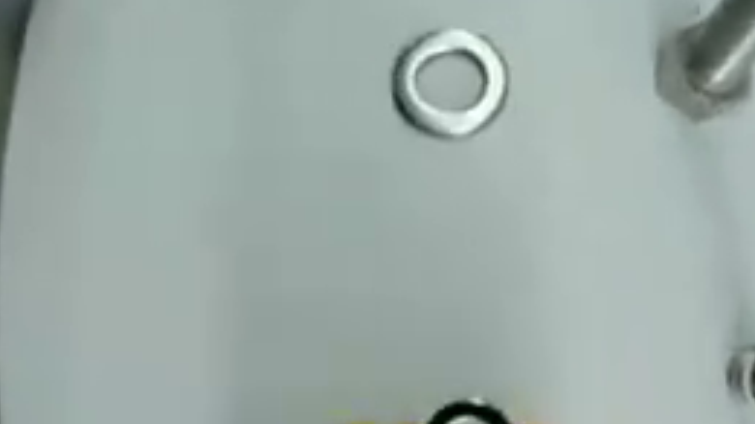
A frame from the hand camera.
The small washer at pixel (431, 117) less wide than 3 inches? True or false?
true

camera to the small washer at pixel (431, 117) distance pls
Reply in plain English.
In camera coordinates, the small washer at pixel (431, 117) has a depth of 184 millimetres.

